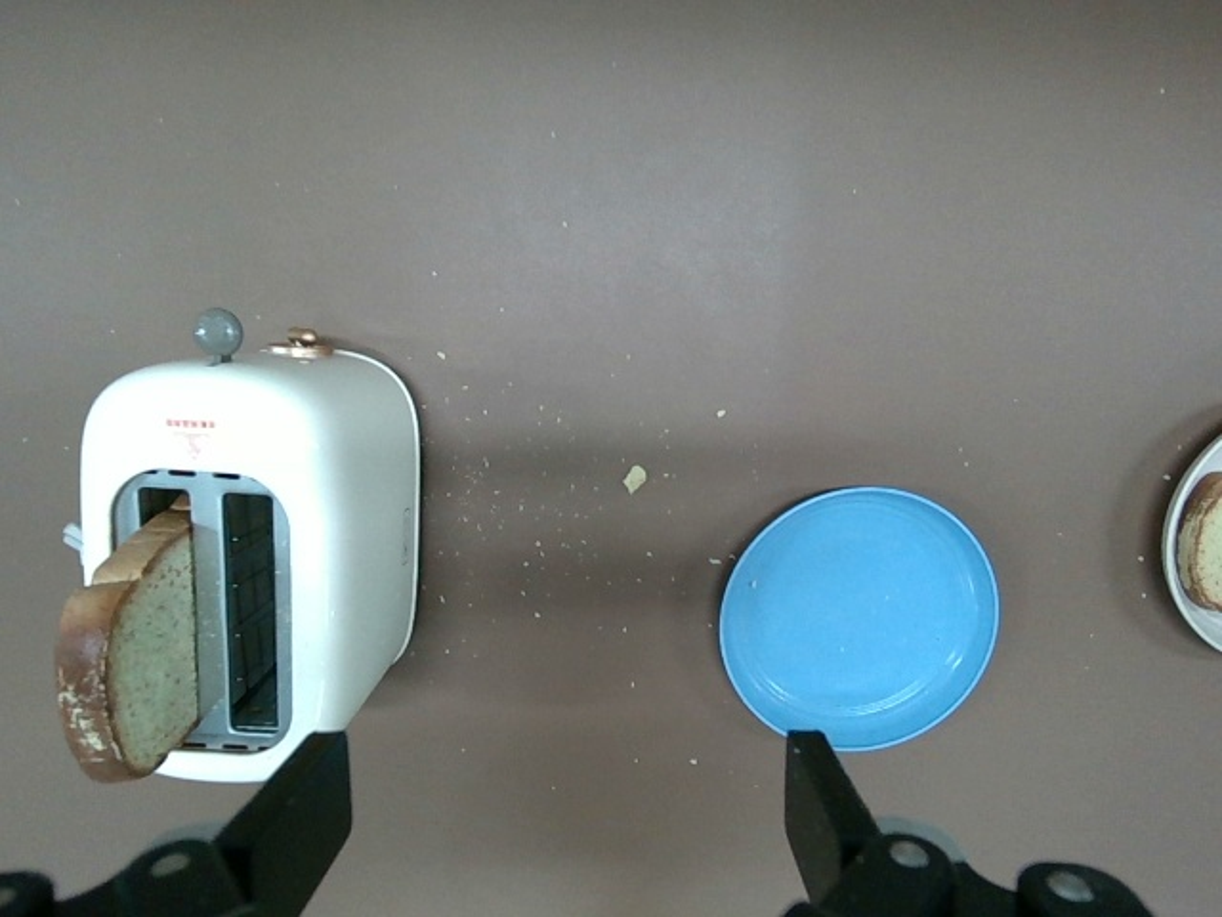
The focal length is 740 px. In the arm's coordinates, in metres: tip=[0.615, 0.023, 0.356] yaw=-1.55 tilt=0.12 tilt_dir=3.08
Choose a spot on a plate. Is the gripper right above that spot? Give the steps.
Plate: at (860, 606)
Going straight down, the gripper lands at: (607, 448)
Error right in the picture ≈ 0.181 m
Error up in the picture ≈ -0.119 m
Picture right, in the arm's axes = (cos(yaw), sin(yaw)) = (cos(-1.55), sin(-1.55)) = (0.021, -1.000)
Picture up, in the arm's axes = (-sin(yaw), cos(yaw)) = (1.000, 0.021)
Move = error right · picture right + error up · picture up = 0.181 · (0.021, -1.000) + (-0.119) · (1.000, 0.021) = (-0.115, -0.183) m
Goal = tip + move = (0.615, 0.023) + (-0.115, -0.183) = (0.500, -0.160) m
Distance to move = √((-0.115)² + (-0.183)²) = 0.216 m
Lined up (within 0.02 m)? 0.216 ≥ 0.02, so no
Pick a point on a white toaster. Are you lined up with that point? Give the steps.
White toaster: at (287, 440)
Going straight down, the gripper lands at: (607, 448)
Error right in the picture ≈ -0.149 m
Error up in the picture ≈ 0.037 m
Picture right, in the arm's axes = (cos(yaw), sin(yaw)) = (cos(-1.55), sin(-1.55)) = (0.021, -1.000)
Picture up, in the arm's axes = (-sin(yaw), cos(yaw)) = (1.000, 0.021)
Move = error right · picture right + error up · picture up = -0.149 · (0.021, -1.000) + 0.037 · (1.000, 0.021) = (0.034, 0.150) m
Goal = tip + move = (0.615, 0.023) + (0.034, 0.150) = (0.649, 0.173) m
Distance to move = √(0.034² + 0.150²) = 0.154 m
Lined up (within 0.02 m)? 0.154 ≥ 0.02, so no
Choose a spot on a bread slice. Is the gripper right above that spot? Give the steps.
Bread slice: at (125, 648)
Going straight down, the gripper lands at: (607, 448)
Error right in the picture ≈ -0.202 m
Error up in the picture ≈ -0.042 m
Picture right, in the arm's axes = (cos(yaw), sin(yaw)) = (cos(-1.55), sin(-1.55)) = (0.021, -1.000)
Picture up, in the arm's axes = (-sin(yaw), cos(yaw)) = (1.000, 0.021)
Move = error right · picture right + error up · picture up = -0.202 · (0.021, -1.000) + (-0.042) · (1.000, 0.021) = (-0.046, 0.201) m
Goal = tip + move = (0.615, 0.023) + (-0.046, 0.201) = (0.569, 0.224) m
Distance to move = √((-0.046)² + 0.201²) = 0.206 m
Lined up (within 0.02 m)? 0.206 ≥ 0.02, so no
